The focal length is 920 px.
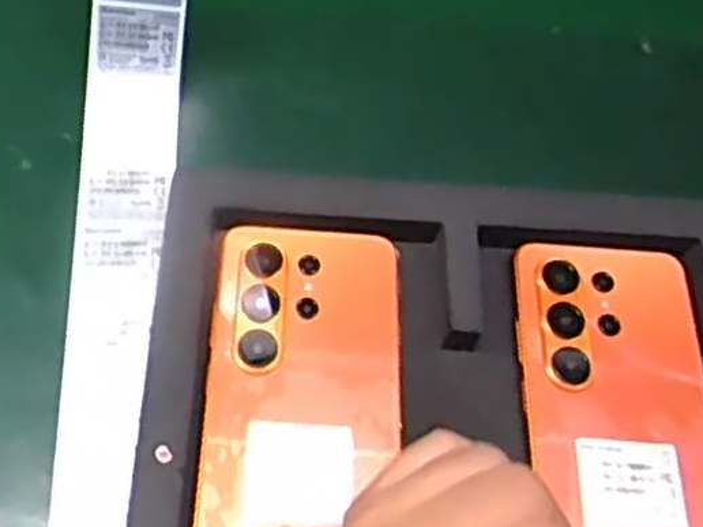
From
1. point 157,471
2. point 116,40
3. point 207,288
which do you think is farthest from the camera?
point 116,40

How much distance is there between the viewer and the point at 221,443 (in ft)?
1.197

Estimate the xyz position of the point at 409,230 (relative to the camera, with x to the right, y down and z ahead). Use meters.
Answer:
(0.025, -0.015, 0.416)

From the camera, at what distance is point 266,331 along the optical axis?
0.387 metres

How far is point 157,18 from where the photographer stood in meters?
0.430

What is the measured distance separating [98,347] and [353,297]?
0.364 ft

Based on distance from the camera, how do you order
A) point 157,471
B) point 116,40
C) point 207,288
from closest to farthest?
point 157,471 → point 207,288 → point 116,40

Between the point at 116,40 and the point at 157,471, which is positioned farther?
the point at 116,40

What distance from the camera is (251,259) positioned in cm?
39.6

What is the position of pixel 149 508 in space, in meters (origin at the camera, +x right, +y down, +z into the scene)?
(-0.074, 0.087, 0.342)

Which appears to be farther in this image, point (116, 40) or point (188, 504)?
point (116, 40)

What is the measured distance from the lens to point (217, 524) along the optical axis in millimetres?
353

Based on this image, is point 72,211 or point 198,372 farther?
point 72,211

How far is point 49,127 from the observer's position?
1.420 feet

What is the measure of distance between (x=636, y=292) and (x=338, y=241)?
5.23 inches

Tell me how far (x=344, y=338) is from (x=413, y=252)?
0.056 metres

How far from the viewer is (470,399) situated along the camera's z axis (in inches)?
15.60

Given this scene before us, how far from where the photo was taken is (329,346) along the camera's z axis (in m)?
0.391

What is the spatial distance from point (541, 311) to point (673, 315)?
0.059 m

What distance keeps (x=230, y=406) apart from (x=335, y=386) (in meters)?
0.044

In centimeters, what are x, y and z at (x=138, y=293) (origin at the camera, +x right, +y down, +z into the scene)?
(-9.4, 1.3, 40.4)

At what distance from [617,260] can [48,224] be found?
10.16 inches

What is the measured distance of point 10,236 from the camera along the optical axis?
411 mm
